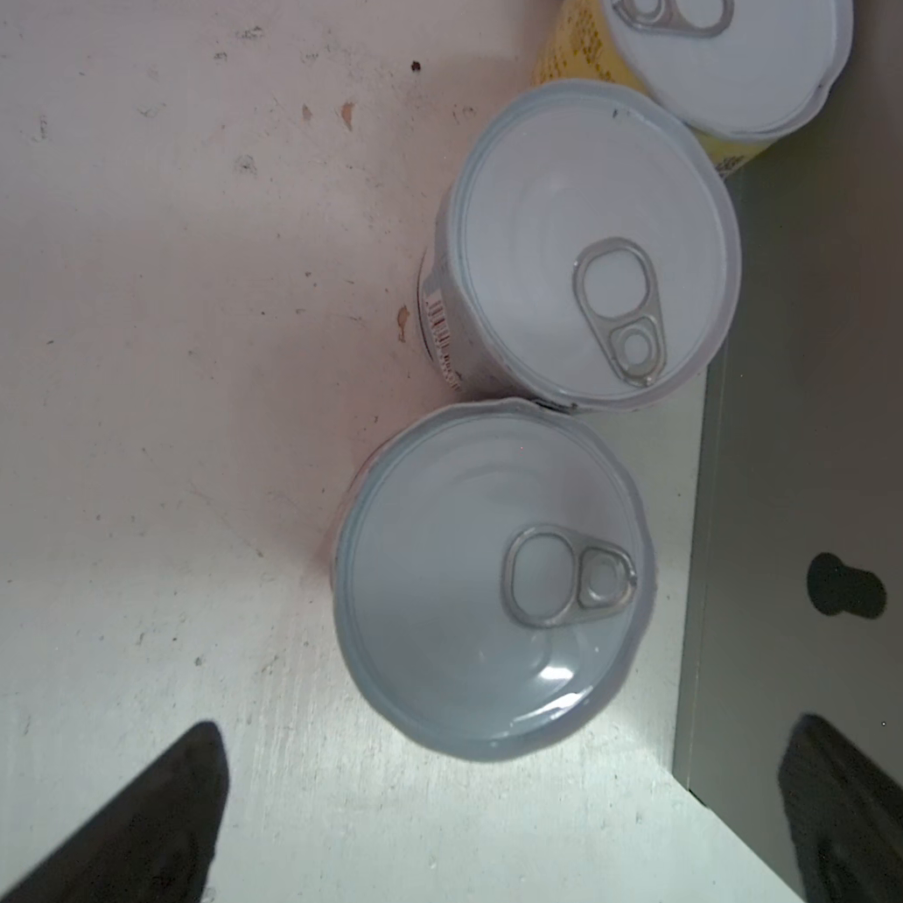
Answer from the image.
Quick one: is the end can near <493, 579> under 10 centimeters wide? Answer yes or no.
Yes

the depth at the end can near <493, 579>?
~131 millimeters

